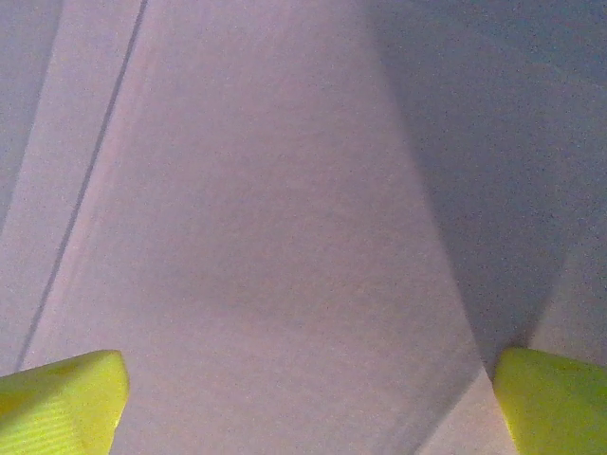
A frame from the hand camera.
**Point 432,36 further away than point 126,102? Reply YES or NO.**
NO

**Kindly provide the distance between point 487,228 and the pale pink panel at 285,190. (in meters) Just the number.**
0.055

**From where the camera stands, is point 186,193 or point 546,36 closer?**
point 546,36

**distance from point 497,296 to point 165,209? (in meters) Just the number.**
0.101

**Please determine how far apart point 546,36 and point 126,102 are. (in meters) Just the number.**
0.120

